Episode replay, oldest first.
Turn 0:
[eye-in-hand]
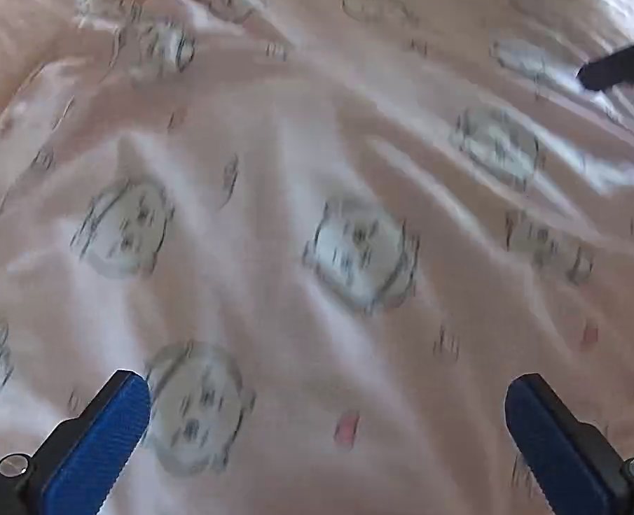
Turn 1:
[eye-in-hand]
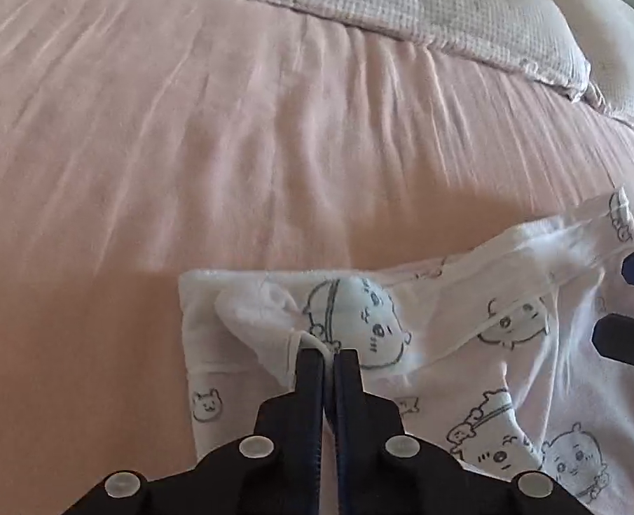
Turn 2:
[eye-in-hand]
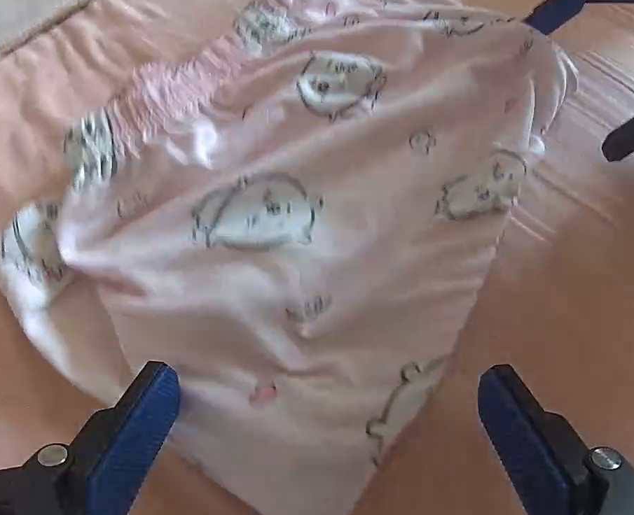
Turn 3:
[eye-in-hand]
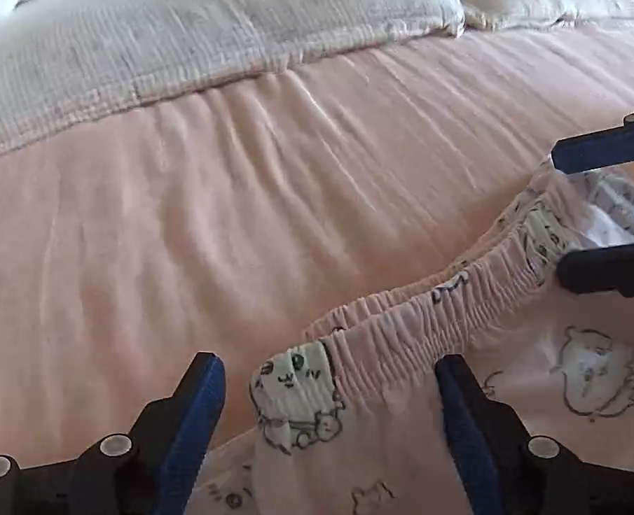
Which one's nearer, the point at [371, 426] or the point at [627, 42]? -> the point at [371, 426]
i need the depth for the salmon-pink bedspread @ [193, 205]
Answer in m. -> 0.185 metres
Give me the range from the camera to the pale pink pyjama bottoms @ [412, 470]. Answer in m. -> 0.107 metres
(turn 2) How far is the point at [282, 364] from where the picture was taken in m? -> 0.142 metres
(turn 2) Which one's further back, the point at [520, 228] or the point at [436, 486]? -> the point at [520, 228]
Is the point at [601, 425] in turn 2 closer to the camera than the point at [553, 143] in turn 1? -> yes
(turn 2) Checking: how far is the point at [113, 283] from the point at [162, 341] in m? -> 0.034 metres
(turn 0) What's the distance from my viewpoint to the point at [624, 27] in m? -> 0.270 metres
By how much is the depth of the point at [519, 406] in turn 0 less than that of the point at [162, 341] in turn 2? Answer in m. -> 0.047 metres
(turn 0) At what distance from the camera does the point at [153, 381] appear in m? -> 0.155 metres
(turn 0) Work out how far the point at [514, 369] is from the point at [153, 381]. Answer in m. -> 0.144 metres
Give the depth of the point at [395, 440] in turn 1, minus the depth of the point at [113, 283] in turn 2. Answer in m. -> -0.076 metres
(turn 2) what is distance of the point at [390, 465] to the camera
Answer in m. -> 0.134 metres
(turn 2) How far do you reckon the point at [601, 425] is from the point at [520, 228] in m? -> 0.092 metres
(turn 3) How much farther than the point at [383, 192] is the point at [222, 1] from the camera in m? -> 0.077 metres
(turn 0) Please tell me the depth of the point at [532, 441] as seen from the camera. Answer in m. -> 0.089 metres
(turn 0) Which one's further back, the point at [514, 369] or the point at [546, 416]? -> the point at [514, 369]
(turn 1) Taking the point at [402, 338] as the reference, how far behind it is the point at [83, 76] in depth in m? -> 0.033 metres
